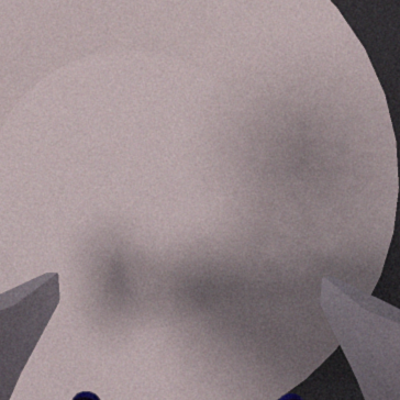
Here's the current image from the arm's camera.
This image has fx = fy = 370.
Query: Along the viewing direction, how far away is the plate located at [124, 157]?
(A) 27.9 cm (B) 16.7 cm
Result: B
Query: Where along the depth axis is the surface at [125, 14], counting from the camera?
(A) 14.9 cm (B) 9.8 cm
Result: A
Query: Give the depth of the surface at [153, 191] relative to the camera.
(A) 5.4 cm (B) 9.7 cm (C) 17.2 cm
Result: C
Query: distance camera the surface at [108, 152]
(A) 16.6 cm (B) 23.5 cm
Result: A
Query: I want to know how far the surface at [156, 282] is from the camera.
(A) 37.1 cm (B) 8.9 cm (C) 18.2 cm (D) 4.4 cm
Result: C
